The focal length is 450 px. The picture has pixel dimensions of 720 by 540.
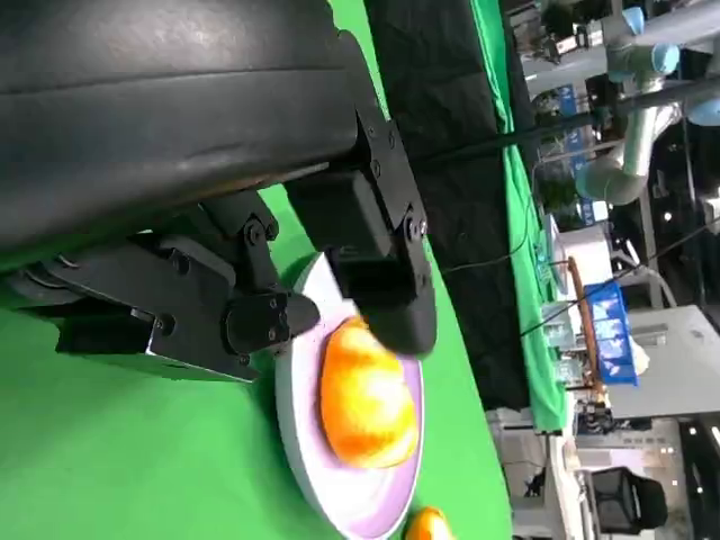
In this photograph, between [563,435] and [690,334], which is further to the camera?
[690,334]

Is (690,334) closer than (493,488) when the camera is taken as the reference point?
No

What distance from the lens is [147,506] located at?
16.6cm

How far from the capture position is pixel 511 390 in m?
1.02

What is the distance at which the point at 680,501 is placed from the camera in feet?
14.16

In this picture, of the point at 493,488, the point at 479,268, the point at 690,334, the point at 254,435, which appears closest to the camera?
the point at 254,435

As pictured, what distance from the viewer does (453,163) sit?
860mm

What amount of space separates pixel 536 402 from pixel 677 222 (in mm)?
5381

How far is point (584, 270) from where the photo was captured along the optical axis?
195.4cm

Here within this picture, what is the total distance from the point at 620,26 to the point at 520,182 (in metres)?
0.76

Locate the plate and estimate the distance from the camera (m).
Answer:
(298, 444), 0.216 m

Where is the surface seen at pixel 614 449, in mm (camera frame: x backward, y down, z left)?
(-4710, 1918, -2671)

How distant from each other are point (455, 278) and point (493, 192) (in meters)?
0.20

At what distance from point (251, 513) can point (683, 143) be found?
6133 millimetres

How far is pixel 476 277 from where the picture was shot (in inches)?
36.95

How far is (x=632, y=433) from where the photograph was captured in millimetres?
4665

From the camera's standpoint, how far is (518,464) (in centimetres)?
282.7

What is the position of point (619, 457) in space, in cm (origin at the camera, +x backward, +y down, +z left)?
(-466.9, 198.7, -269.7)
